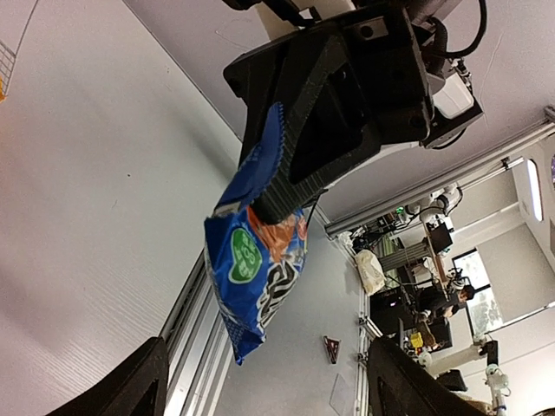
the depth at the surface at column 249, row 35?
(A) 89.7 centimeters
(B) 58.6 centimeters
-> (B)
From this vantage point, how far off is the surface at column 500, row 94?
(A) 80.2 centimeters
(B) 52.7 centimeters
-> (B)
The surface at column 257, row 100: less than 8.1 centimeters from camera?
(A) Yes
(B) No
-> (B)
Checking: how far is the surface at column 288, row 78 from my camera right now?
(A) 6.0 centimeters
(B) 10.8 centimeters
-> (B)
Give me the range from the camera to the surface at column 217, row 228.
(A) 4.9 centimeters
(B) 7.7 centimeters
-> (B)
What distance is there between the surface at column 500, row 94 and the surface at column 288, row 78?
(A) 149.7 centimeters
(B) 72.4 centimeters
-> (B)
